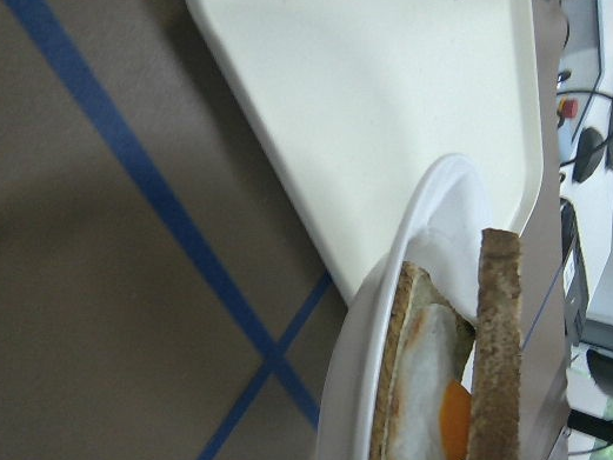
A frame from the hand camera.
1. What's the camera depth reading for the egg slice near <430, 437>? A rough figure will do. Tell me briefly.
The egg slice near <430, 437> sits about 18 centimetres away.
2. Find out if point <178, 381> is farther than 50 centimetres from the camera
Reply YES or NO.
NO
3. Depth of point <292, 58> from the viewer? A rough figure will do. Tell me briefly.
It's about 24 centimetres away.
